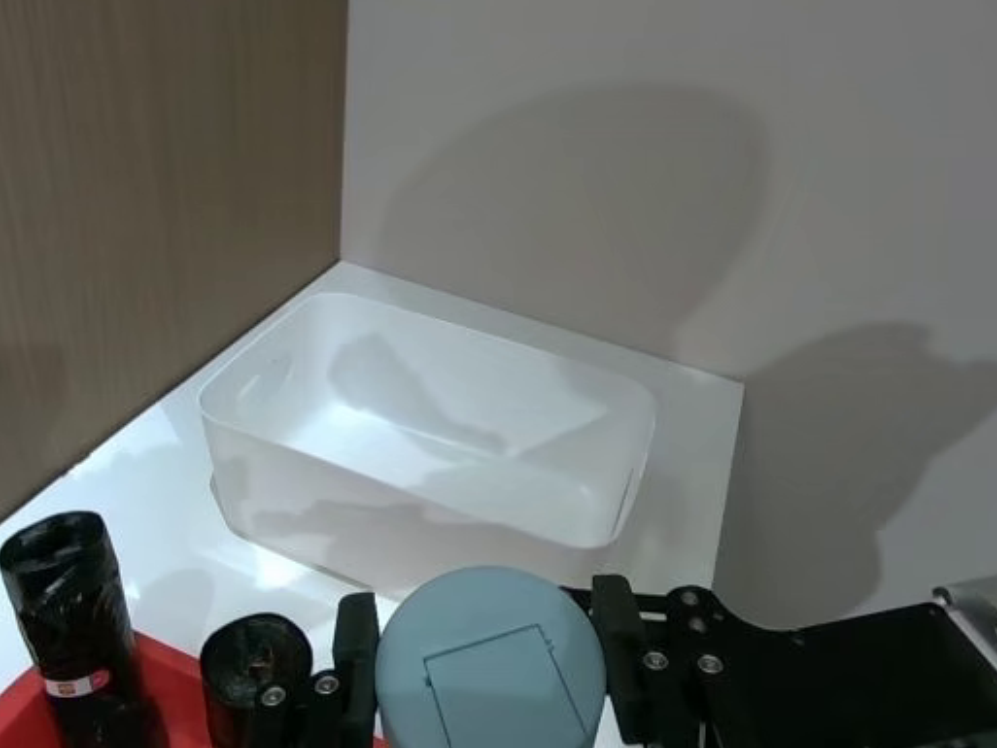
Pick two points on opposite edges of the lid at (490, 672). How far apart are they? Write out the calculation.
Real span ≈ 4.9 cm
Endpoints: (375, 683), (603, 663)
Span in the image = √((603 - 375)² + (683 - 663)²) = 229 px
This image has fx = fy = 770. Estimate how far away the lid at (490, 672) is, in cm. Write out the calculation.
Distance from the camera = focal length · real span / span in the image = 770 · 4.9 / 229 = 16.5 cm
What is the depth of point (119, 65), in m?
0.530
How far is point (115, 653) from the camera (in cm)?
37.3
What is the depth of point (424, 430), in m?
0.690
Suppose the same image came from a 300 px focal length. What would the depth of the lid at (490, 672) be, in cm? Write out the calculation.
Distance from the camera = focal length · real span / span in the image = 300 · 4.9 / 229 = 6.4 cm
